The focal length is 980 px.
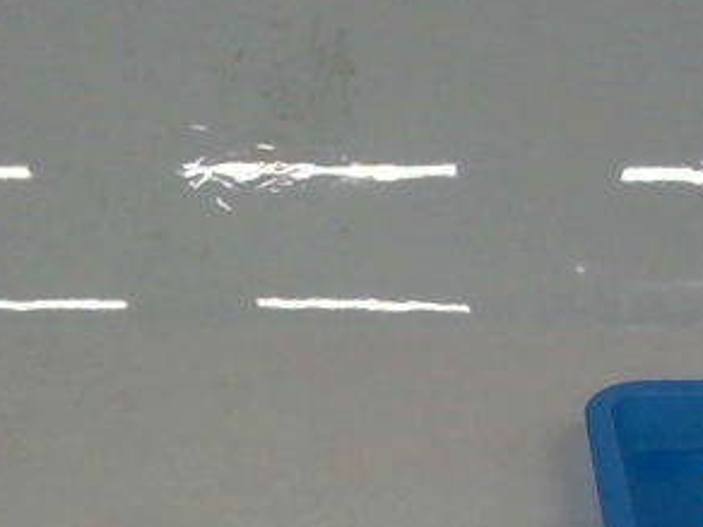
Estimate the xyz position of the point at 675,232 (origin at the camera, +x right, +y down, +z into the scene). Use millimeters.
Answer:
(220, -23, 648)

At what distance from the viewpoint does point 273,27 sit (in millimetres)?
686

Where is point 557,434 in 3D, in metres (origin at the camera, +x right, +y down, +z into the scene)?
(0.112, 0.093, 0.516)

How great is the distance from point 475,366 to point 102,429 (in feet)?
0.727

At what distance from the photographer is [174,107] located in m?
0.696

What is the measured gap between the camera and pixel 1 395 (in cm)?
60.5

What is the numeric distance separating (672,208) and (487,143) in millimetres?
134

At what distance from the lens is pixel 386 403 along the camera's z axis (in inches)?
22.24

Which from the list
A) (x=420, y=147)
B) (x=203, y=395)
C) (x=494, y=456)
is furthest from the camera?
(x=420, y=147)

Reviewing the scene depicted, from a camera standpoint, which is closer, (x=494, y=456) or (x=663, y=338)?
(x=494, y=456)

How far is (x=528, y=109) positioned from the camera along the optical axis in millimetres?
661

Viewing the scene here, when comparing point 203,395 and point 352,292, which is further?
point 352,292

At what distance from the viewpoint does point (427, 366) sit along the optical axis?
1.987ft

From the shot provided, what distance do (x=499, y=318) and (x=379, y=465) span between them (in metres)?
0.196

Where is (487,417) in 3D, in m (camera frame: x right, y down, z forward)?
(0.077, 0.087, 0.540)

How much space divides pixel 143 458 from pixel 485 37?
0.352m

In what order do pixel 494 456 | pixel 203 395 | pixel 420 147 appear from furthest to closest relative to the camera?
pixel 420 147 > pixel 203 395 > pixel 494 456

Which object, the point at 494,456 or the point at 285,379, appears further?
the point at 285,379

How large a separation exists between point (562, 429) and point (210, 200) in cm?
30.2

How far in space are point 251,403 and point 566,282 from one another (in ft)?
0.762

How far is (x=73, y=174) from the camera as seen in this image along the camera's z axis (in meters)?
0.705

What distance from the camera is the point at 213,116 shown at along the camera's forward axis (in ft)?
2.272

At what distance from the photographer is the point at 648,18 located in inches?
25.50
